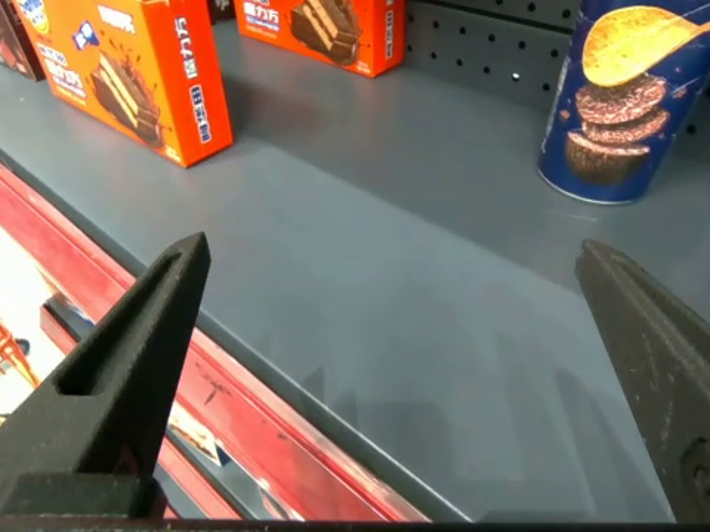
- How far is the grey shelf located at <379, 281> from where the picture was taken? Reply in plain English.
- The depth is 26.0 cm.
- How far is the spot at pixel <678, 321> from where the picture was taken? Reply in plain English.
- The depth is 9.3 cm.
- How far is the spot at pixel <682, 219> from where the picture was taken? Reply in plain English.
- The depth is 29.2 cm.
